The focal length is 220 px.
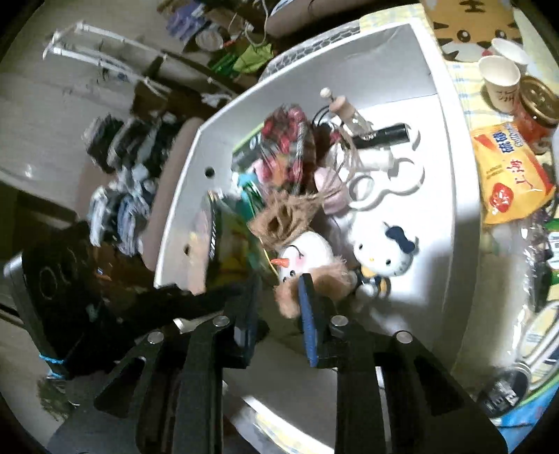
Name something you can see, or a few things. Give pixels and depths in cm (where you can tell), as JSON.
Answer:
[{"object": "yellow snack bag", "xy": [506, 174]}, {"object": "jar", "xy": [538, 104]}, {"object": "white cat plush", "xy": [384, 254], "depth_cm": 14.2}, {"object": "red plaid cloth", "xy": [287, 147], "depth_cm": 24.0}, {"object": "white storage box", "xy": [450, 147]}, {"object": "snowman plush", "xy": [304, 254], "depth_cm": 16.1}]

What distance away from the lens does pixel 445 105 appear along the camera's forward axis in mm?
69

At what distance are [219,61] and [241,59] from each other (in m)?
0.39

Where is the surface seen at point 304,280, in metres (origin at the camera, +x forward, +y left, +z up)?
(0.113, -0.014, -0.029)

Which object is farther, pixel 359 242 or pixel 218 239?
pixel 218 239

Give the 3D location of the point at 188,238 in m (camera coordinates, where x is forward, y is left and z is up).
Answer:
(0.369, 0.161, -0.023)

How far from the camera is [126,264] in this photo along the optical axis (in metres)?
0.76

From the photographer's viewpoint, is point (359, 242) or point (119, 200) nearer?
point (359, 242)

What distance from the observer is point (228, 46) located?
1012mm

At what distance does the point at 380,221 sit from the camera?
18.7 cm

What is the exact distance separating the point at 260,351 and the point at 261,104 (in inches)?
12.30

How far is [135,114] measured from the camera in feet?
3.68

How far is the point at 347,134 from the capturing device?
0.648 feet

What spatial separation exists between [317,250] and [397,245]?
6.0cm

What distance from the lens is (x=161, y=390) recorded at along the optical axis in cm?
4.8

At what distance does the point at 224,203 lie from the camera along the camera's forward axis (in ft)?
0.89

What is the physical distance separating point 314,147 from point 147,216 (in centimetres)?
90.8

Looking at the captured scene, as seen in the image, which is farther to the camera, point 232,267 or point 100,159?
point 100,159
